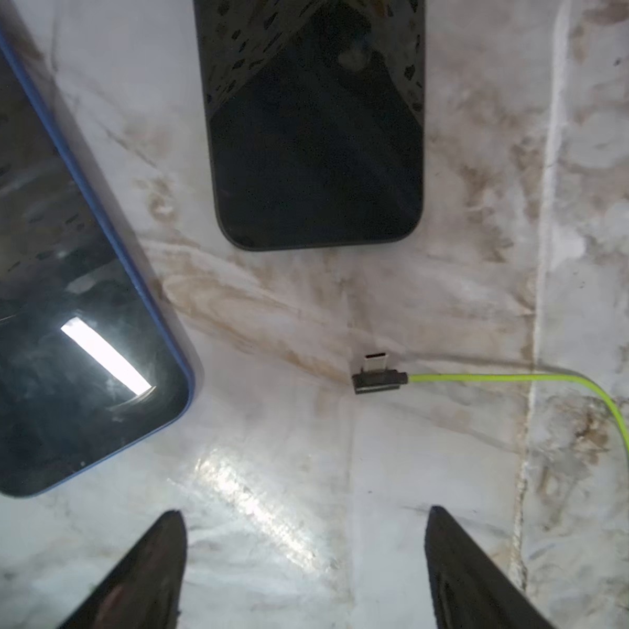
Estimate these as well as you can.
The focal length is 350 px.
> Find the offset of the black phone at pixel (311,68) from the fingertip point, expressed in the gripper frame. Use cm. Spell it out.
Right: zero centimetres, then up: eleven centimetres, then forward: seven centimetres.
